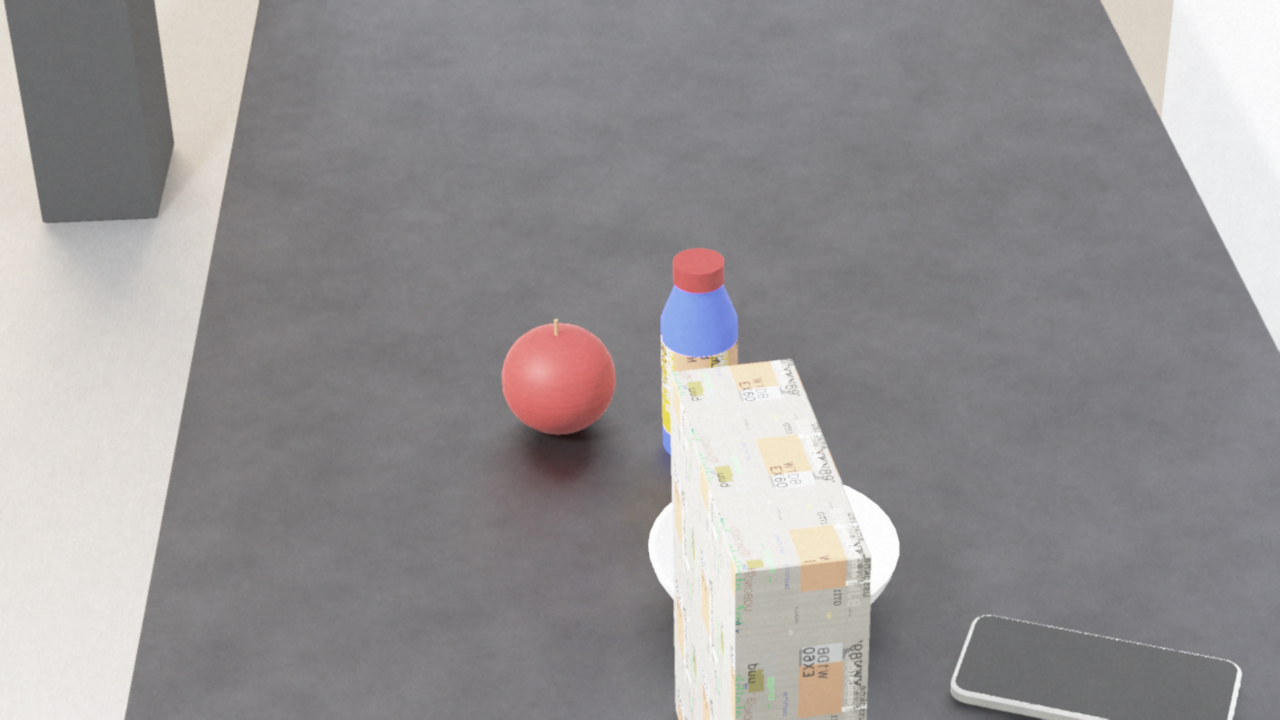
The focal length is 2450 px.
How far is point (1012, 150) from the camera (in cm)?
181.4
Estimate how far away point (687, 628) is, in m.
1.214
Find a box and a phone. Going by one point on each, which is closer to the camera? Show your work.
Box: pixel (763, 554), depth ≈ 105.5 cm
Phone: pixel (1088, 676), depth ≈ 129.7 cm
Comparison: 105.5 < 129.7
Closer: box
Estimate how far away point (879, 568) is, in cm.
135.8
